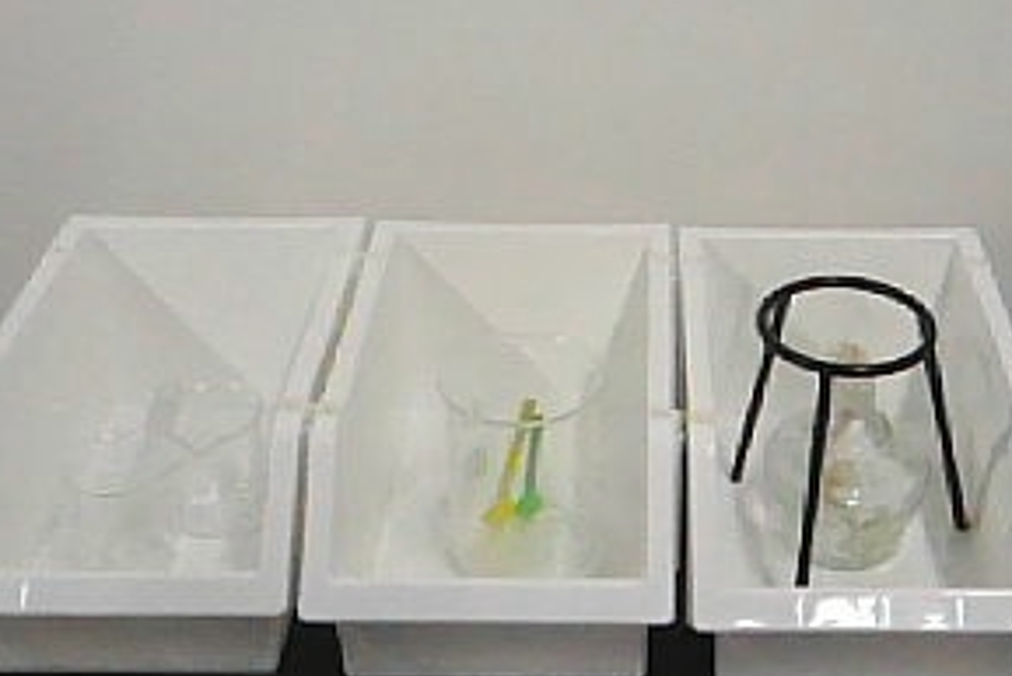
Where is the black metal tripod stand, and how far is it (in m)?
(873, 281), 0.882 m
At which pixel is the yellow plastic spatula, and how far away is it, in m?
(506, 506), 0.823 m
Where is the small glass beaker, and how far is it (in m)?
(145, 467), 0.875 m
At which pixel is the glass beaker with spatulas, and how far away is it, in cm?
(513, 495), 81.9 cm
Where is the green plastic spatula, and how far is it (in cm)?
(530, 502), 83.0 cm
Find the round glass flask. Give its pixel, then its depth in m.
(873, 429), 0.808 m
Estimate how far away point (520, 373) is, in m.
0.91
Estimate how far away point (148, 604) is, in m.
0.72
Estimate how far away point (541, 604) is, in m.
0.71
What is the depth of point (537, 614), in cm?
70.9
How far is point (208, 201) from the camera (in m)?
0.95
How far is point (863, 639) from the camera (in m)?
0.72
